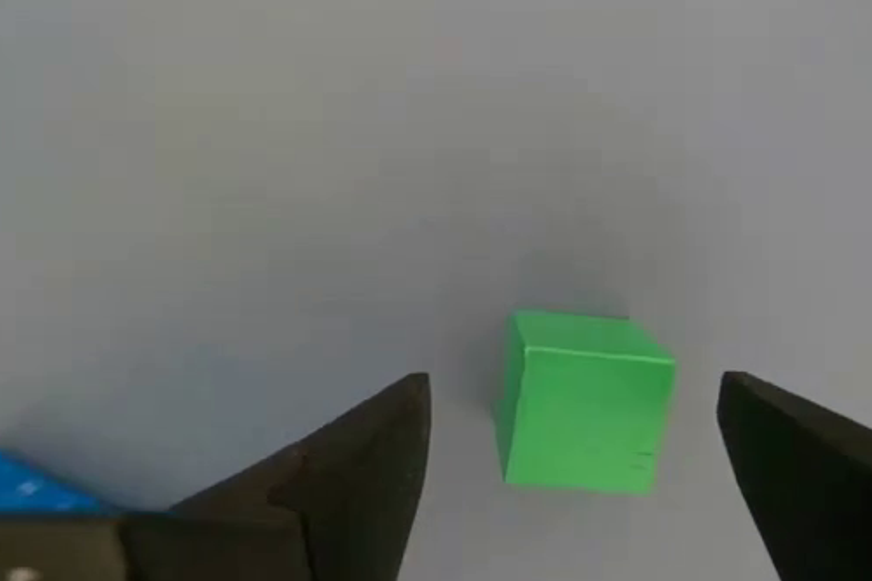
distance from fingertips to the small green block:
15 mm
